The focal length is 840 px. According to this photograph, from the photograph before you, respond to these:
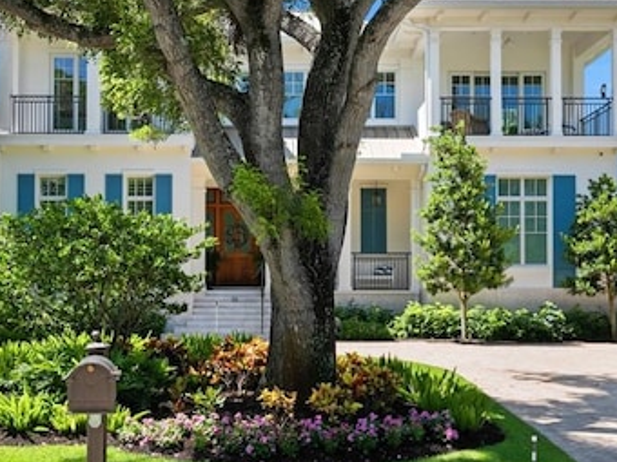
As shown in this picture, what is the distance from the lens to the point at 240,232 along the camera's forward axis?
22.3m

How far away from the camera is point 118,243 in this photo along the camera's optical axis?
10.6 m

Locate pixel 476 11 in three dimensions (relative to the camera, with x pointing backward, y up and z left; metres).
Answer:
(-20.30, 5.27, -4.02)

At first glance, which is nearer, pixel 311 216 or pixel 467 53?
pixel 311 216

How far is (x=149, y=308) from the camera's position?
11.2 m

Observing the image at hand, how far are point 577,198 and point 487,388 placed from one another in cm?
963

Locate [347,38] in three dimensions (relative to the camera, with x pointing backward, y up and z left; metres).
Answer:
(-9.69, 2.22, -0.45)

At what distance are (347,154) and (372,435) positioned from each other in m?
3.26

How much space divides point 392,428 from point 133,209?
13.3 metres

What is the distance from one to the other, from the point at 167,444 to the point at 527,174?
14.8 metres

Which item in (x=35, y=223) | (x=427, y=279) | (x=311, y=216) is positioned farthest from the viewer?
(x=427, y=279)

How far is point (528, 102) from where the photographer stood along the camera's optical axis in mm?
21669

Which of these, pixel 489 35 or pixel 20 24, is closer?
pixel 20 24

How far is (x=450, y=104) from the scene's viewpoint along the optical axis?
2152 cm

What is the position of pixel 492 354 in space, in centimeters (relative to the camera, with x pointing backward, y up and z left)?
(-1668, -241, -359)

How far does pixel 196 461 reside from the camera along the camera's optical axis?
7633mm

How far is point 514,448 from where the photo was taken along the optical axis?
8.37 m

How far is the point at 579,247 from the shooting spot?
19.6 metres

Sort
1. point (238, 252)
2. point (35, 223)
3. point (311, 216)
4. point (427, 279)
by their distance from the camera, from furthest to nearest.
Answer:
point (238, 252) > point (427, 279) > point (35, 223) > point (311, 216)

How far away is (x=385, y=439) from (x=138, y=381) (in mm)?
3030

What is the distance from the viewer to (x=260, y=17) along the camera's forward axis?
9.33 meters

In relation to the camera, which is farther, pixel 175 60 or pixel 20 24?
pixel 20 24

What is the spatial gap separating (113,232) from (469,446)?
201 inches
